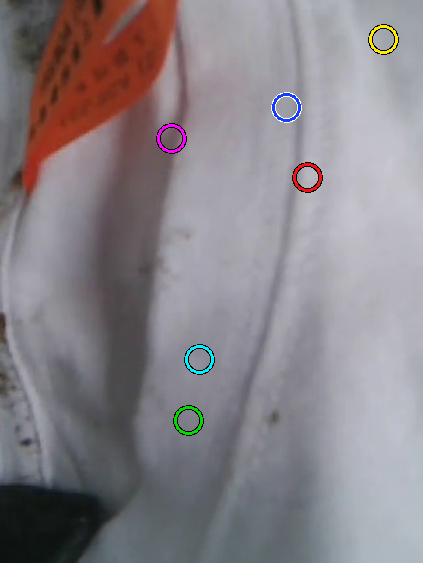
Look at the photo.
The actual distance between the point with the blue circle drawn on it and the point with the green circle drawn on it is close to 5.1 cm.
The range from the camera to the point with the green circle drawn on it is 10.2 cm.
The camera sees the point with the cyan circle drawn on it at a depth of 10.0 cm.
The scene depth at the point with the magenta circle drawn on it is 10.2 cm.
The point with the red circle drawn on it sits 9.1 cm from the camera.
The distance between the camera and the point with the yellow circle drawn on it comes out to 9.0 cm.
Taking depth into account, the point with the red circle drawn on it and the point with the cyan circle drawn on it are 3.3 cm apart.
